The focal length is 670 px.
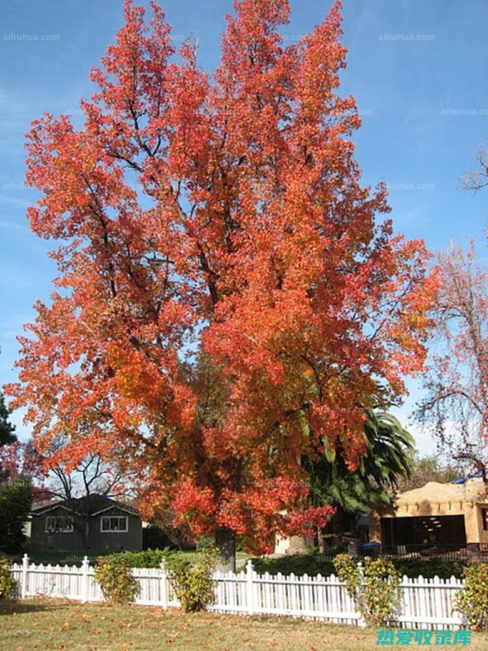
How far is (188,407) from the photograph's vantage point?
47.5 ft

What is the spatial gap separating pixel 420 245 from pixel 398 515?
20527 mm

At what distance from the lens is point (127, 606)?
55.4 feet

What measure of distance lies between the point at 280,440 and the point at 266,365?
148 inches

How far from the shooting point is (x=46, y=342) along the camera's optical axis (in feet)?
51.9

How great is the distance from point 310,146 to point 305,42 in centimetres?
308

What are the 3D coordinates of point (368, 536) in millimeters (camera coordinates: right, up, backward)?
(7469, -12662, -40062)

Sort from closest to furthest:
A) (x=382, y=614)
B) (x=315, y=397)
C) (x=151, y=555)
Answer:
1. (x=382, y=614)
2. (x=315, y=397)
3. (x=151, y=555)

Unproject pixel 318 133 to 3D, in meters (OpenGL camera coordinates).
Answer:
(1.75, 4.54, -15.71)

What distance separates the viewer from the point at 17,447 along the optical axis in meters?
40.9

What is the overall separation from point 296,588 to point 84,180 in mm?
10216

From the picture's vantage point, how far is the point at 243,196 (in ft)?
52.7

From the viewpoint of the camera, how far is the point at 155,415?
15.4 m

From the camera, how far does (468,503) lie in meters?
30.6

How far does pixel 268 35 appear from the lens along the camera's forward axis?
17.5 m

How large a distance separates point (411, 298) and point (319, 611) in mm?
6849

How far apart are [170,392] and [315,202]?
5.46 meters

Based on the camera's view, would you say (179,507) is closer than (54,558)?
Yes

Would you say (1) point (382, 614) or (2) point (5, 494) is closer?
(1) point (382, 614)

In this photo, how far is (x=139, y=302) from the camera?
1648 centimetres

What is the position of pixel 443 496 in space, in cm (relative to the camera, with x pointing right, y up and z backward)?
(918, -785, -3058)

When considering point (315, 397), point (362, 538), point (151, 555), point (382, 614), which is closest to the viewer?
point (382, 614)

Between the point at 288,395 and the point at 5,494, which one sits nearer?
the point at 288,395
